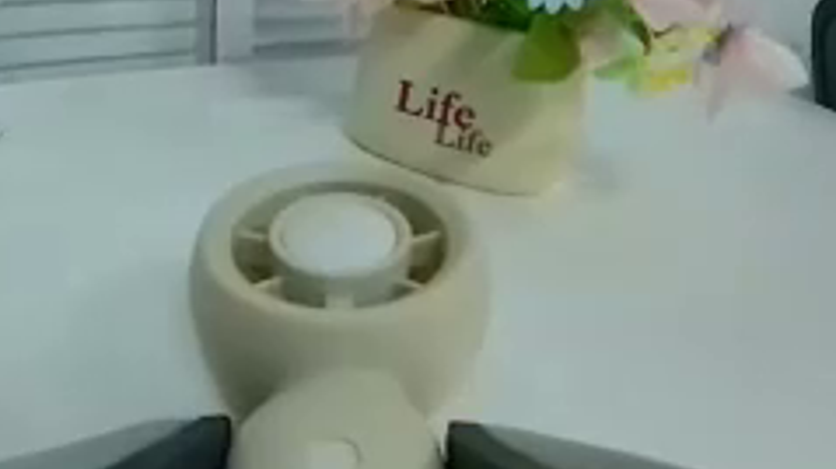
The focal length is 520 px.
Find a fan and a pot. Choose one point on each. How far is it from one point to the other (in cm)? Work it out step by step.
Fan: pixel (341, 285), depth ≈ 10.3 cm
Pot: pixel (466, 124), depth ≈ 24.0 cm
Difference in the image plane ≈ 7.2 cm
Depth difference = 24.0 - 10.3 = 13.7 cm
Total distance = sqrt(difference in the image plane^2 + depth difference^2) = sqrt(7.2^2 + 13.7^2) = 15.5 cm
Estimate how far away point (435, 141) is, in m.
0.250
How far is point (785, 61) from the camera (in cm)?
17.8
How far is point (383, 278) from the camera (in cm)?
10.5
